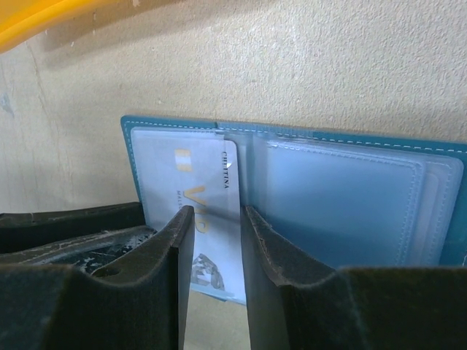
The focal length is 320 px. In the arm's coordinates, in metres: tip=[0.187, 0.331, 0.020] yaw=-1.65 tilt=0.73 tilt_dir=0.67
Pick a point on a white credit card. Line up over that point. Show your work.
White credit card: at (185, 160)
Going straight down, the gripper lands at: (222, 208)
Error right in the image ≈ -0.019 m
Error up in the image ≈ 0.022 m
Image right, in the arm's axes = (cos(yaw), sin(yaw)) = (cos(-1.65), sin(-1.65)) = (-0.079, -0.997)
Image up, in the arm's axes = (-sin(yaw), cos(yaw)) = (0.997, -0.079)
Move = error right · image right + error up · image up = -0.019 · (-0.079, -0.997) + 0.022 · (0.997, -0.079) = (0.023, 0.017) m
New position = tip + move = (0.187, 0.331) + (0.023, 0.017) = (0.210, 0.348) m
Distance to move = √(0.023² + 0.017²) = 0.029 m
Lined up already (within 0.02 m)? 0.029 ≥ 0.02, so no
